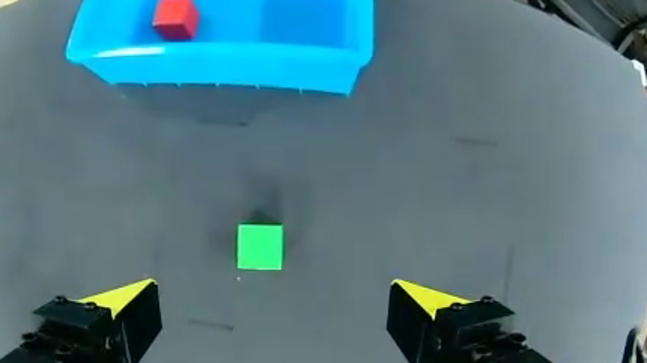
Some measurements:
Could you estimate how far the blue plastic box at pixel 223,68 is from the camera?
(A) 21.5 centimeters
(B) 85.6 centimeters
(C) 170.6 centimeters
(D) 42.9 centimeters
A
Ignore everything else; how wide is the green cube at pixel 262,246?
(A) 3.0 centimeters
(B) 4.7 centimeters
A
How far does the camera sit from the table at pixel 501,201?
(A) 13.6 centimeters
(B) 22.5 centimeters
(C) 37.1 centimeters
B
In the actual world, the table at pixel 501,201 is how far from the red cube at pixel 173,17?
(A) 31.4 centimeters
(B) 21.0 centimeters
A
